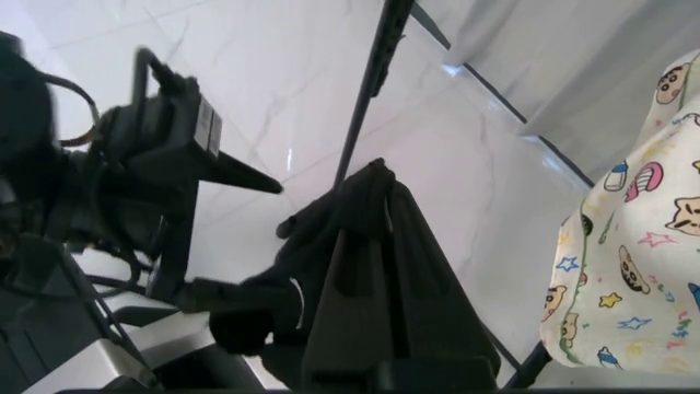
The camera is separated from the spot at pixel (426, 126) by 1273 mm.
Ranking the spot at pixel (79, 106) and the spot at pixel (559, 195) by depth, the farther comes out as the spot at pixel (559, 195).
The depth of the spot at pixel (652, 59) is 970 mm.
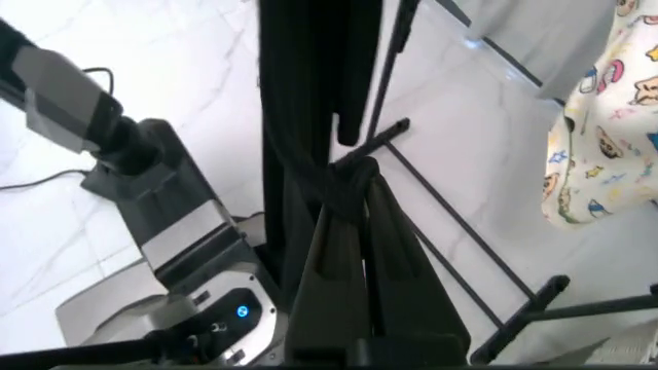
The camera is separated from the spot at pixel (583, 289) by 1027 mm.
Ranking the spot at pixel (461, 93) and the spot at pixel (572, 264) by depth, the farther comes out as the spot at pixel (461, 93).
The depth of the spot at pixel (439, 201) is 1134 mm.
